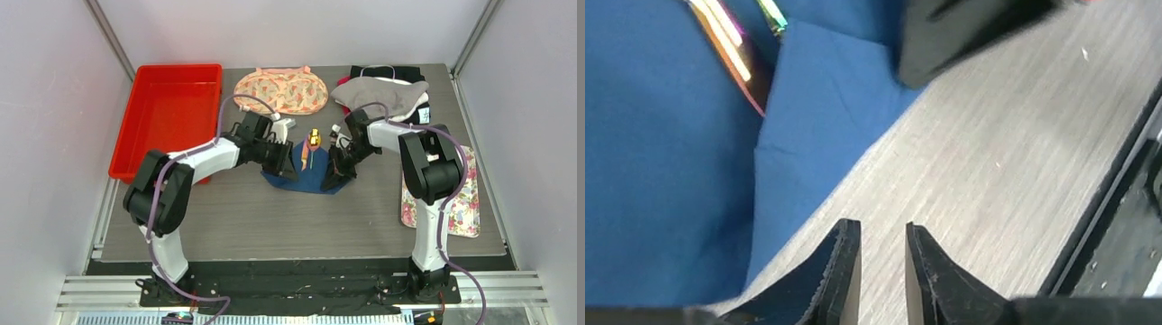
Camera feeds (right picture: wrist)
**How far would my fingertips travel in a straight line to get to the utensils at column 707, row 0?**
~106 mm

